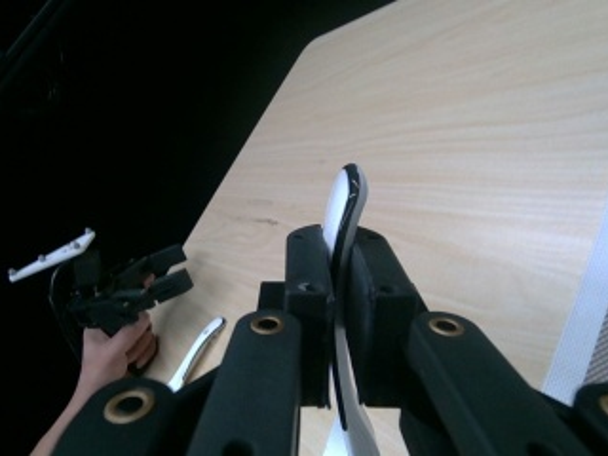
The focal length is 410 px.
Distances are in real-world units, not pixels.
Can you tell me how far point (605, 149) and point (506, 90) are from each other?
0.099m

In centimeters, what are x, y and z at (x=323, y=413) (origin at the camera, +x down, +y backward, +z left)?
(12.3, -27.3, -1.3)

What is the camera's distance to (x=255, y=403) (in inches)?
2.10

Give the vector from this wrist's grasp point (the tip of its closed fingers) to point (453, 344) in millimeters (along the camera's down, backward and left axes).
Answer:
(12, 47, -18)

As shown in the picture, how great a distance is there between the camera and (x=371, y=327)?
3.00 inches

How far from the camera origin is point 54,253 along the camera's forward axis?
15.95 inches

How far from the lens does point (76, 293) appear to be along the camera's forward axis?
0.422 meters

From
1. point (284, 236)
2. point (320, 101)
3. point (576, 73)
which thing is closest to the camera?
point (576, 73)

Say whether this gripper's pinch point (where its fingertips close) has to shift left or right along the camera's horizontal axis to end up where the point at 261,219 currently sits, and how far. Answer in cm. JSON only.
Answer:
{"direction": "left", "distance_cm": 5.5}

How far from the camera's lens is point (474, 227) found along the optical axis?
0.271 metres

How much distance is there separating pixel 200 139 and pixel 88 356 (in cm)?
90.5

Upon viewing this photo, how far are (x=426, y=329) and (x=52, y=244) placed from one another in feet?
3.901

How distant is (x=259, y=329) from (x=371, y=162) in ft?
1.093

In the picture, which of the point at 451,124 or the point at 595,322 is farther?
the point at 451,124

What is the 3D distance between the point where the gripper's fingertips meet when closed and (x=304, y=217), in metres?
0.303

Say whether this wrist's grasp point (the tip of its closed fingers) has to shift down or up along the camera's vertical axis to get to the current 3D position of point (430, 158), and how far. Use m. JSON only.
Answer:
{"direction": "up", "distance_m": 0.062}

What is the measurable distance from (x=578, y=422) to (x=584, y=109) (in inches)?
10.46

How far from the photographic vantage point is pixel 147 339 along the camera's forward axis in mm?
468

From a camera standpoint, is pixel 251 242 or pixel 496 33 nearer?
pixel 496 33

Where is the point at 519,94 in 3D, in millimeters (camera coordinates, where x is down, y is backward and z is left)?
(-98, -305, -157)

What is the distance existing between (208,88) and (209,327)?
3.209 feet

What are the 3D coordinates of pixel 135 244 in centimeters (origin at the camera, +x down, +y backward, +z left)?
(4.7, -117.6, 48.6)

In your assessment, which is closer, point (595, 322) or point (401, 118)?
point (595, 322)

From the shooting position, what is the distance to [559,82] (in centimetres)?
28.5

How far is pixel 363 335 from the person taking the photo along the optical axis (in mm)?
78

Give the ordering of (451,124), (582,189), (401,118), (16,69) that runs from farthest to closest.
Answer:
(16,69) > (401,118) > (451,124) > (582,189)

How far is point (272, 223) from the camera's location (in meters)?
0.454
